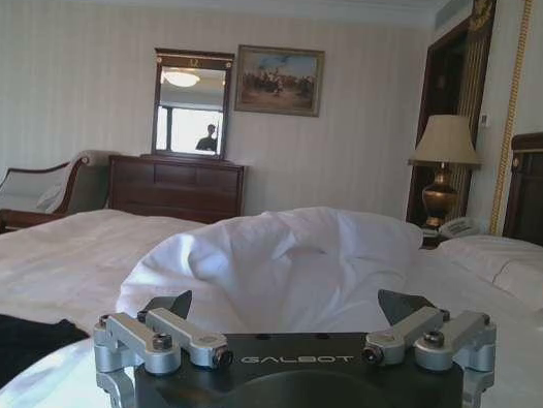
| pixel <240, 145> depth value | 384.4cm |
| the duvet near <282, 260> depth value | 57.7cm |
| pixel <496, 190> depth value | 231.8cm |
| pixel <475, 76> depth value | 270.6cm |
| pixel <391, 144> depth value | 381.9cm |
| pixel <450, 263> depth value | 173.7cm |
